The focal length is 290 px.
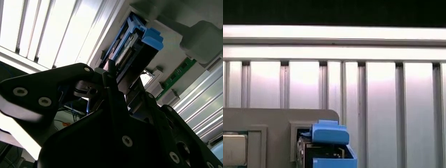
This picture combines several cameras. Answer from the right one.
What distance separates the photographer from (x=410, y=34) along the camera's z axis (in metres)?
0.314

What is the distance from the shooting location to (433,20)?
3.992 ft

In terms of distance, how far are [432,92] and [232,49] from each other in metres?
0.210

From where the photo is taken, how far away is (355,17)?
1.167m

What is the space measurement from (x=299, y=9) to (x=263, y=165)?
0.955 m

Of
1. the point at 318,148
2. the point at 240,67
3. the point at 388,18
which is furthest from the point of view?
the point at 388,18

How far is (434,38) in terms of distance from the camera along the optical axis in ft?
1.038

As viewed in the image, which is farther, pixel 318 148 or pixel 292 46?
pixel 292 46

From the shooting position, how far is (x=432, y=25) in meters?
1.213

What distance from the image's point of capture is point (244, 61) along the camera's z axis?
0.945ft

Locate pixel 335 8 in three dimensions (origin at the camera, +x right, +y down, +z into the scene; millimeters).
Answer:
(-1, -295, 1161)

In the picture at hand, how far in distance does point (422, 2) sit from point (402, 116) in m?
1.024

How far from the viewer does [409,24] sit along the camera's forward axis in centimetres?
119.8

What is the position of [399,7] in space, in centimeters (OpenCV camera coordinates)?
(25.5, -30.1, 120.3)

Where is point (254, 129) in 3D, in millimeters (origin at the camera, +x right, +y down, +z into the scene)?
(-76, 43, 263)

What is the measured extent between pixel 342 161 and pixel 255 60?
19.2 centimetres

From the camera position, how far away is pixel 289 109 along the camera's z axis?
0.913ft

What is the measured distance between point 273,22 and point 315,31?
2.838 feet

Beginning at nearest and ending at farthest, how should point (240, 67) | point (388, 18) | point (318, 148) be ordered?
point (318, 148) → point (240, 67) → point (388, 18)

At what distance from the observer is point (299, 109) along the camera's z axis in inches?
11.04

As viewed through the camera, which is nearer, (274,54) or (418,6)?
(274,54)

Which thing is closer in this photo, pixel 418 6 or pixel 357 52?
pixel 357 52

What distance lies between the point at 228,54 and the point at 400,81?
18.1cm
